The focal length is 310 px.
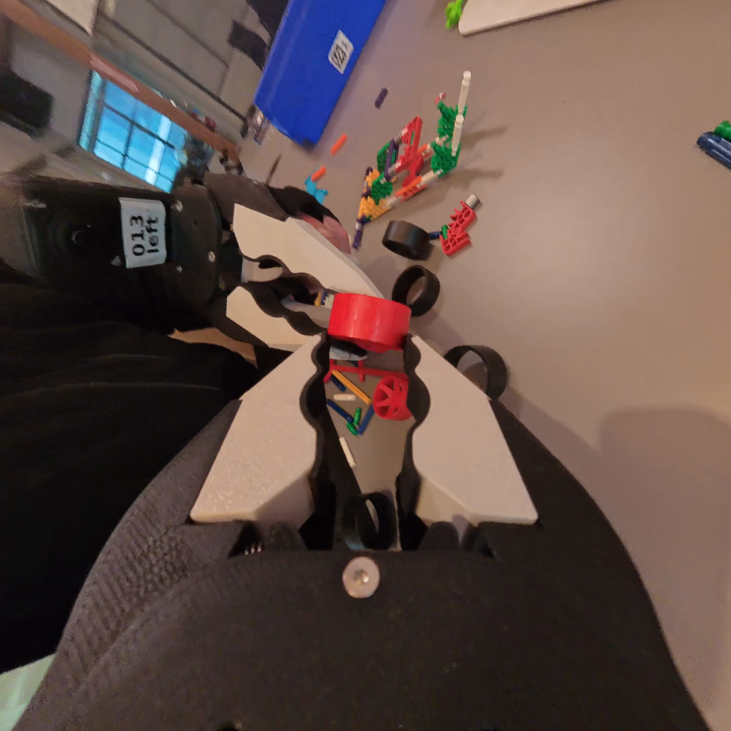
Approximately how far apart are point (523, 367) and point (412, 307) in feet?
0.35

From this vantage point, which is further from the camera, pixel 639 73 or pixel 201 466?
pixel 639 73

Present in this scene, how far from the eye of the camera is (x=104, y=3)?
4.23 m

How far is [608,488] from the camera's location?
0.16m

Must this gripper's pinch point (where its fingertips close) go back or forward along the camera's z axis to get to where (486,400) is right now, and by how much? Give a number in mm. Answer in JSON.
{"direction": "back", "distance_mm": 60}

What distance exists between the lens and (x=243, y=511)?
6.2 cm

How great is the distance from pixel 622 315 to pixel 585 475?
0.295ft

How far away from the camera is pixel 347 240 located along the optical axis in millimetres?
252

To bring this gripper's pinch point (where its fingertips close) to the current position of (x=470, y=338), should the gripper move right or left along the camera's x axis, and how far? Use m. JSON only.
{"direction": "right", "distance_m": 0.081}

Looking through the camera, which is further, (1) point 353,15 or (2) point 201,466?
(1) point 353,15

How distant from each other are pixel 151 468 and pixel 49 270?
21.3cm

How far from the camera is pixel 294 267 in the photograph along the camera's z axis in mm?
159

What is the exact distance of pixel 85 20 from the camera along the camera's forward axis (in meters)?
1.80

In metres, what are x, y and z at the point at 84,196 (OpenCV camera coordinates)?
(-0.139, -0.084, 0.152)

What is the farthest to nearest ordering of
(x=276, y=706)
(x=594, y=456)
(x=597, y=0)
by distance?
1. (x=597, y=0)
2. (x=594, y=456)
3. (x=276, y=706)

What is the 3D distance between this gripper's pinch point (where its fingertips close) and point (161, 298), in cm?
38.7

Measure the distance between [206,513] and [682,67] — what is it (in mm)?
313

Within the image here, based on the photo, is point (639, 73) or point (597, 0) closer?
point (639, 73)

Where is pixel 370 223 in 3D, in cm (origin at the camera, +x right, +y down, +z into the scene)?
(0.6, -18.0, 38.9)

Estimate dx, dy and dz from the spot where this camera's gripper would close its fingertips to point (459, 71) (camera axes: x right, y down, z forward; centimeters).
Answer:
(9.9, -29.7, 17.3)

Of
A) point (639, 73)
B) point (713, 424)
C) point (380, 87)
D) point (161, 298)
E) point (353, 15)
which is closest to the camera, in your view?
point (713, 424)

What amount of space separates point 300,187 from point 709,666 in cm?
73.6

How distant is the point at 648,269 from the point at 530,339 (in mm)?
67

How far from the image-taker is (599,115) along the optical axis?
20.4 cm

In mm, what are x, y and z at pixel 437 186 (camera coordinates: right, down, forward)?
(72, -180, 309)

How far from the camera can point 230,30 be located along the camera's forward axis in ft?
16.12

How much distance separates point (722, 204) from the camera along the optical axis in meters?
0.15
